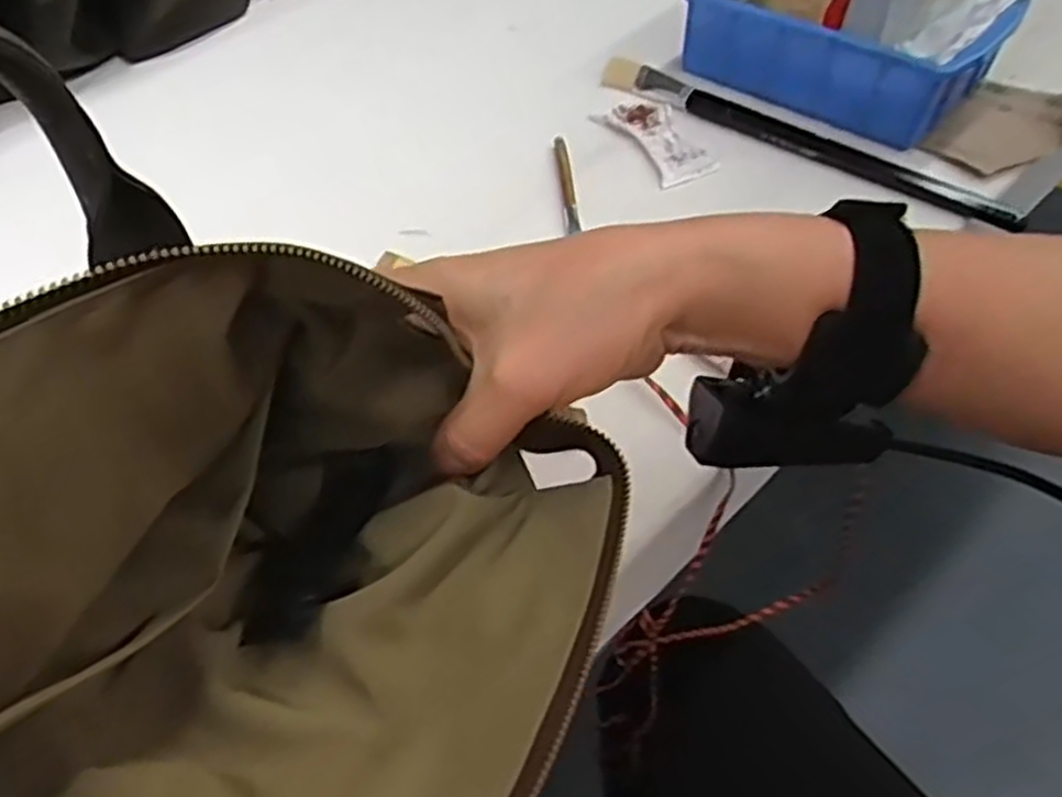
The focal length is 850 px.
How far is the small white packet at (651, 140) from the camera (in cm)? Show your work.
Edge pixels: (619, 102), (698, 178)
Real size across the line of sight: about 7.6 cm
Size in the image = sqrt((698 - 619)^2 + (178 - 102)^2) = 110 px
Distance from the camera = focal length * real size / size in the image = 850 * 7.6 / 110 = 58.7 cm
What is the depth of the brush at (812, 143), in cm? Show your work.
Edge pixels: (606, 69), (1024, 223)
Real size across the line of sight: about 30.3 cm
Size in the image = sqrt((1024 - 606)^2 + (223 - 69)^2) = 445 px
Distance from the camera = focal length * real size / size in the image = 850 * 30.3 / 445 = 57.9 cm
